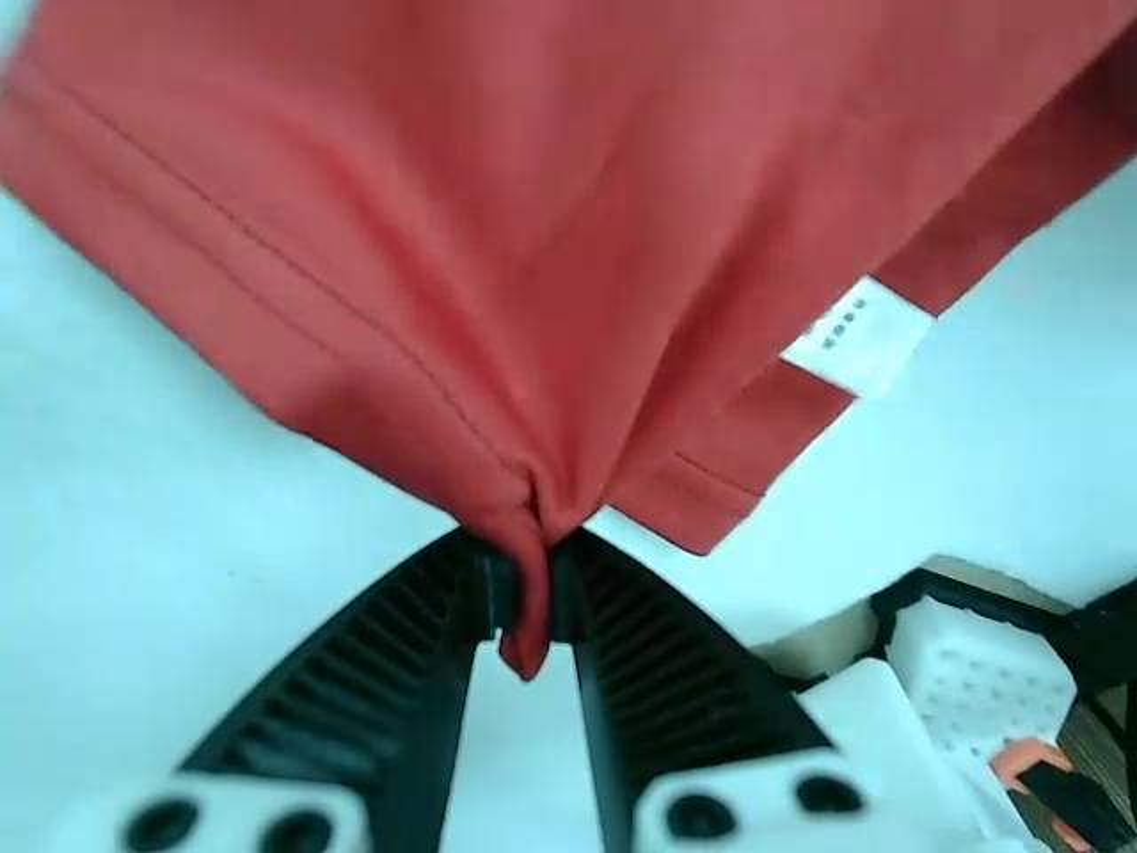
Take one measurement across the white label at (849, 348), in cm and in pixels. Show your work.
Physical span ≈ 2.3 cm
Endpoints: (827, 381), (889, 292)
Span in the image = √((889 − 827)² + (381 − 292)²) = 108 px
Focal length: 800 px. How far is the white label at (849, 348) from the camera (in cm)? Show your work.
Depth = focal length × physical span / span in the image = 800 × 2.3 / 108 = 17.0 cm
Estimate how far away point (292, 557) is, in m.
0.195
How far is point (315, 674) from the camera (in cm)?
9.3
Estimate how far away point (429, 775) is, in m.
0.090
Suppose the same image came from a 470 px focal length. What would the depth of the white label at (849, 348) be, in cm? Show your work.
Depth = focal length × physical span / span in the image = 470 × 2.3 / 108 = 10.0 cm
